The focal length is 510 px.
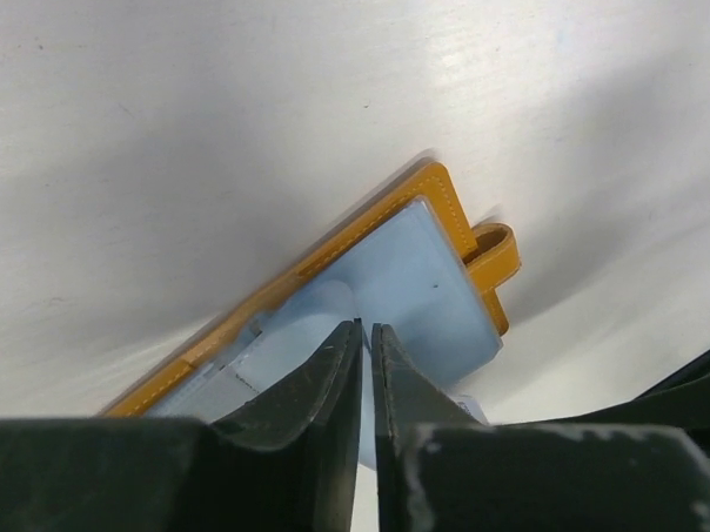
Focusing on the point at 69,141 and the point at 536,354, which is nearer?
the point at 69,141

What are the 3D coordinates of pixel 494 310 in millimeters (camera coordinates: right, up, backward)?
(62, -20, -222)

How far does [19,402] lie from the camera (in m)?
0.141

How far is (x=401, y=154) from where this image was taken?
6.33 inches

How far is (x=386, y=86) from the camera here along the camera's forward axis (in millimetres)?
147

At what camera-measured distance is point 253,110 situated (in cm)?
13.2

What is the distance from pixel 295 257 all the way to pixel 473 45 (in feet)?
0.278

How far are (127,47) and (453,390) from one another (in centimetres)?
19.7

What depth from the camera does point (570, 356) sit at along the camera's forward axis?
0.950ft

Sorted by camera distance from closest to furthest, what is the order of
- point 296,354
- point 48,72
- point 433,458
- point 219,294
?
point 433,458, point 48,72, point 219,294, point 296,354

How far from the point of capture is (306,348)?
6.88 inches

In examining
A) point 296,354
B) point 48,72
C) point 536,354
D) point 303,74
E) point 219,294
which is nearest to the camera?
point 48,72

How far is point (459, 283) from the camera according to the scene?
0.188m

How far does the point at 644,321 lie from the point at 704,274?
5.8cm

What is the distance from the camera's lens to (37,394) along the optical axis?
0.142 metres

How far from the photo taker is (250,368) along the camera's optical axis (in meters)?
0.170

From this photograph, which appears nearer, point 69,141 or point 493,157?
point 69,141

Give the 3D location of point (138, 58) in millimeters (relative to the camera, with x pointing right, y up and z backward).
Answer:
(-47, 45, -114)

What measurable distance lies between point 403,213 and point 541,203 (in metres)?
0.075

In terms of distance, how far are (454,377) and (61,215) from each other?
157mm

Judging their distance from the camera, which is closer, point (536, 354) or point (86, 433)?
point (86, 433)

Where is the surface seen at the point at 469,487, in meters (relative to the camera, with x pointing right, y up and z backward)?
(0.007, -0.014, -0.030)

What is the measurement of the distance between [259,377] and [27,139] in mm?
96
